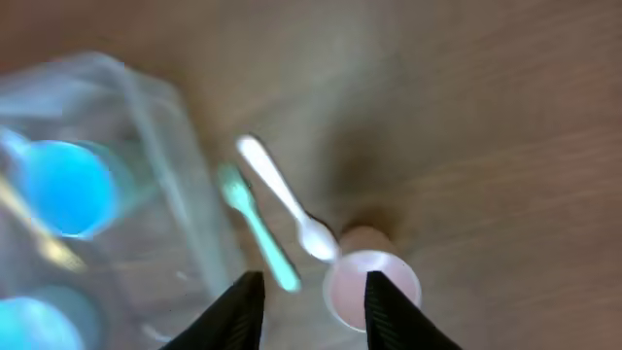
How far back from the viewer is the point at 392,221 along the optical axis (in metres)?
0.332

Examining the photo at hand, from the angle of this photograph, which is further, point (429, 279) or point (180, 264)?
point (180, 264)

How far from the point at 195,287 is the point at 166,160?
187mm

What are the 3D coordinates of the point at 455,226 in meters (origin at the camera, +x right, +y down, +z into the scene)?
(0.153, 0.054, 0.327)

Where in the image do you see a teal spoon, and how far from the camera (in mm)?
[255, 228], 344 mm

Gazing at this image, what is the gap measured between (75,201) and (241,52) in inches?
7.72

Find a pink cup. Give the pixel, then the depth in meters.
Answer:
[348,290], 0.268 meters

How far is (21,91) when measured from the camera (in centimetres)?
24.1

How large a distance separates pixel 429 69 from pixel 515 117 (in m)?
0.096

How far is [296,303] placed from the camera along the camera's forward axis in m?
0.361

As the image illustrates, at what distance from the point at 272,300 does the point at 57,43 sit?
364 mm

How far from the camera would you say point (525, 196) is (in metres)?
0.315

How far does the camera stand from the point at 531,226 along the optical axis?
320 mm

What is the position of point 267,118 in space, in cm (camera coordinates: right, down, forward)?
(-4.2, -5.7, 32.5)

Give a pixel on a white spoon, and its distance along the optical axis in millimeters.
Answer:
(283,198), 337 millimeters

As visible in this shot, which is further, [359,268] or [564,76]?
[564,76]

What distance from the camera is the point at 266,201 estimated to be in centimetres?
34.1

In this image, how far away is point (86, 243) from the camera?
37.1 cm

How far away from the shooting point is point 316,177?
33.1cm

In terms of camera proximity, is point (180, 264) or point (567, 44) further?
point (180, 264)
